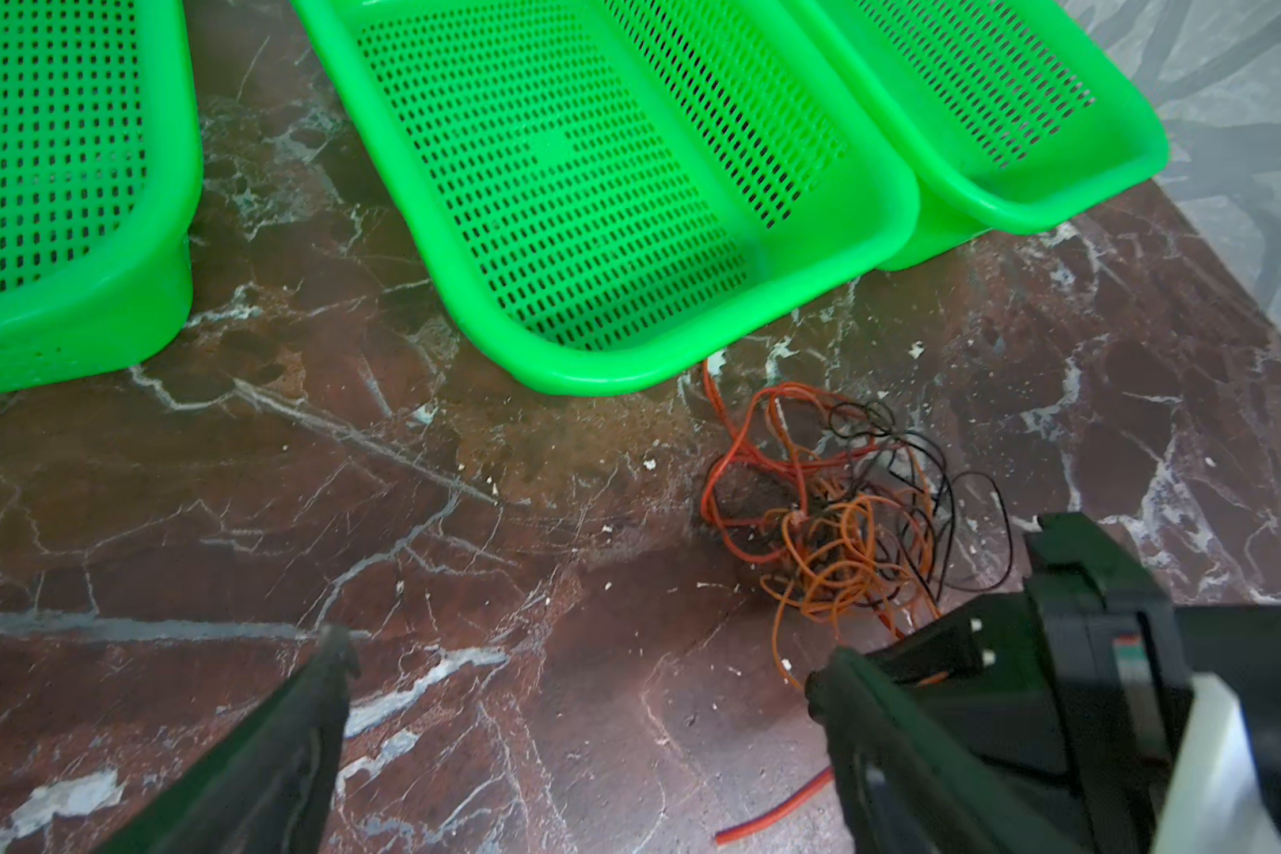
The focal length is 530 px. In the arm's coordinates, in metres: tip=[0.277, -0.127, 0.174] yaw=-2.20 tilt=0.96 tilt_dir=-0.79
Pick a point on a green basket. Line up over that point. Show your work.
Green basket: pixel (643, 172)
Where the gripper would land: (495, 677)
Gap right in the picture ≈ 0.079 m
Gap up in the picture ≈ 0.290 m
Picture right, in the arm's axes = (cos(yaw), sin(yaw)) = (cos(-2.20), sin(-2.20)) = (-0.589, -0.808)
Picture up, in the arm's axes = (-sin(yaw), cos(yaw)) = (0.808, -0.589)
Move = gap right × picture right + gap up × picture up = 0.079 × (-0.589, -0.808) + 0.290 × (0.808, -0.589) = (0.188, -0.235) m
New position = tip + move = (0.277, -0.127) + (0.188, -0.235) = (0.465, -0.362) m
Distance to move = √(0.188² + (-0.235)²) = 0.301 m
Already lined up (within 0.02 m)? 0.301 ≥ 0.02, so no
